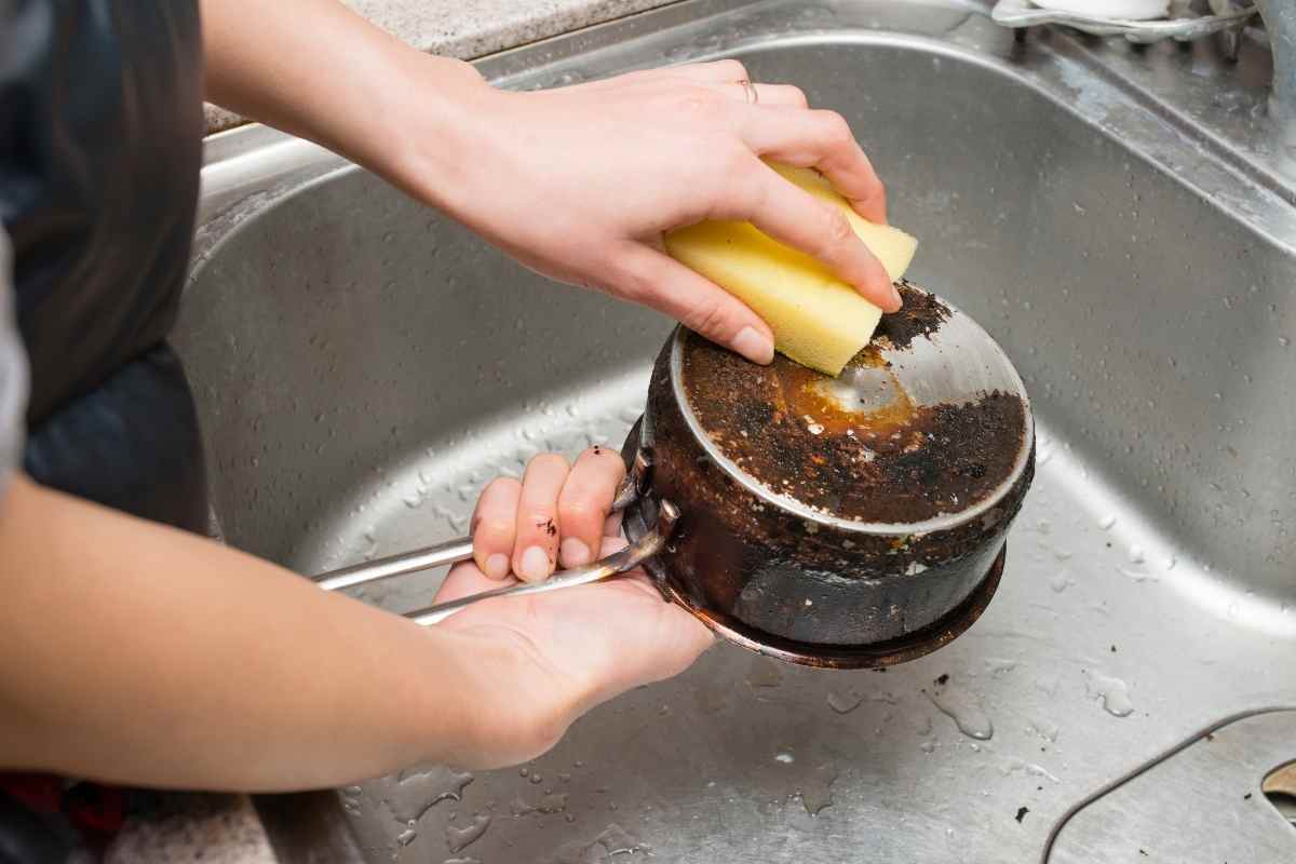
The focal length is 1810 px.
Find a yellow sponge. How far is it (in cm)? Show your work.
Position in the image: (796, 279)
Edge pixels: (672, 232), (879, 310)
Size in pixels = √((879 - 672)² + (310 - 232)²) = 221 px
Actual size ≈ 8.1 cm
Depth = focal length × actual size / size in pixels = 1810 × 8.1 / 221 = 66.3 cm
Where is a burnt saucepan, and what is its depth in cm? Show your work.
Position in the image: (814, 495)
Edge pixels: (322, 583), (1031, 448)
Size in pixels = √((1031 - 322)² + (583 - 448)²) = 722 px
Actual size ≈ 25.8 cm
Depth = focal length × actual size / size in pixels = 1810 × 25.8 / 722 = 64.7 cm
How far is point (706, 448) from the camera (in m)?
0.632
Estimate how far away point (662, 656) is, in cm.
66.0
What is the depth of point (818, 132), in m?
0.666
